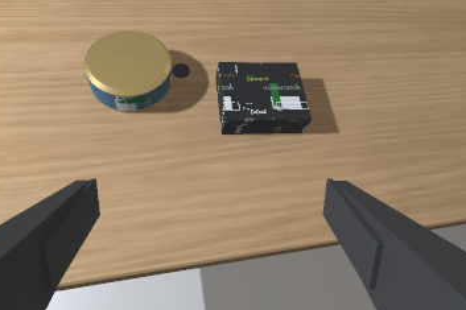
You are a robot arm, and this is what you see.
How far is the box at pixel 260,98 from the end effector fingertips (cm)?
21.9
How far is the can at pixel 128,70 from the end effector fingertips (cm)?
22.9
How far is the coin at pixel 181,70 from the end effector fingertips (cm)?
26.6
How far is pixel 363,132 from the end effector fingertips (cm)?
28.8
